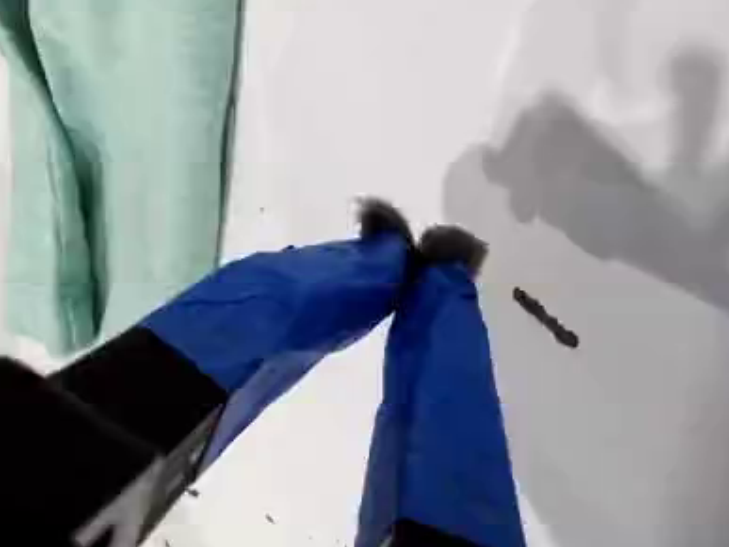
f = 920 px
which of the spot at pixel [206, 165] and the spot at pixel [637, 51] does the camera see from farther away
The farther one is the spot at pixel [206, 165].

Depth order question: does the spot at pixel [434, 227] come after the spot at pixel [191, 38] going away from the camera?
no

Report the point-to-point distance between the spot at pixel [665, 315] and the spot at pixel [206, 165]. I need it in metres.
My estimate is 0.145 m.

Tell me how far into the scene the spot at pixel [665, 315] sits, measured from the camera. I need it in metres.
Maybe 0.160 m.

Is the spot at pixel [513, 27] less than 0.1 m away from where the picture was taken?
no

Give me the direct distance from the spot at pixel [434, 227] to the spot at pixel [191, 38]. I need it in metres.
It's about 0.091 m.

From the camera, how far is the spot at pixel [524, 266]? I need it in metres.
Maybe 0.183 m.

